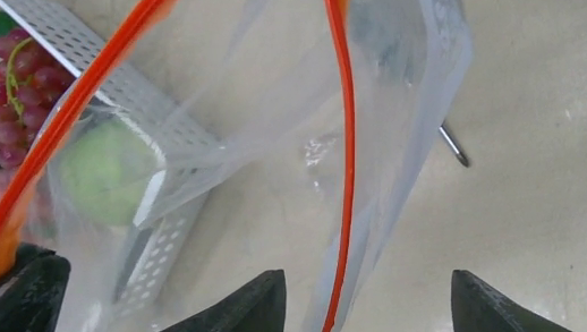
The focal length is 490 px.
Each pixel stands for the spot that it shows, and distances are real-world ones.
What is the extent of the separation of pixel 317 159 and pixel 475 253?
14.1 cm

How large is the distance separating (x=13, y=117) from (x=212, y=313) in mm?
396

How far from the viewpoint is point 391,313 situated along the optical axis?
369 mm

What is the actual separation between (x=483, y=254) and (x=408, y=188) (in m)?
0.07

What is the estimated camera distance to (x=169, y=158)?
37.4cm

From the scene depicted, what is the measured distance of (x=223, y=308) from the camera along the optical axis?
10.9cm

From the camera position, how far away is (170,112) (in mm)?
445

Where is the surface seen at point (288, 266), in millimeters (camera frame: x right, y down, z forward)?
(-3, 85, 419)

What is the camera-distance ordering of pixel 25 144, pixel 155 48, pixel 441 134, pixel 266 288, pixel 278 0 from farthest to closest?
pixel 155 48
pixel 25 144
pixel 278 0
pixel 441 134
pixel 266 288

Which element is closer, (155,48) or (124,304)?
(124,304)

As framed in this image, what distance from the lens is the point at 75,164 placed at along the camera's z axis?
0.40 m

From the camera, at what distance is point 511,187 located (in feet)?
1.02

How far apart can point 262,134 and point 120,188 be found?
115 millimetres

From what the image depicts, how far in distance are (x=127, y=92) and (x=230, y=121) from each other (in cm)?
8.6

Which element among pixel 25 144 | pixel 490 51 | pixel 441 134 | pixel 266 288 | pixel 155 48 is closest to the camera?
pixel 266 288

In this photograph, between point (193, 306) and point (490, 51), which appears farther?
point (193, 306)

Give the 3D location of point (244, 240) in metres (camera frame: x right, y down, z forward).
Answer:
(-0.041, 0.065, 0.444)

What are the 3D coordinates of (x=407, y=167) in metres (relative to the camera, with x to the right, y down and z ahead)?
(0.083, 0.001, 0.350)

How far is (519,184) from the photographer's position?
1.007 ft

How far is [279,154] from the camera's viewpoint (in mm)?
415

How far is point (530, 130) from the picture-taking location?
0.985ft

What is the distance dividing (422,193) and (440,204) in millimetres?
15

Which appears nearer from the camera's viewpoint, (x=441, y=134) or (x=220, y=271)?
(x=441, y=134)
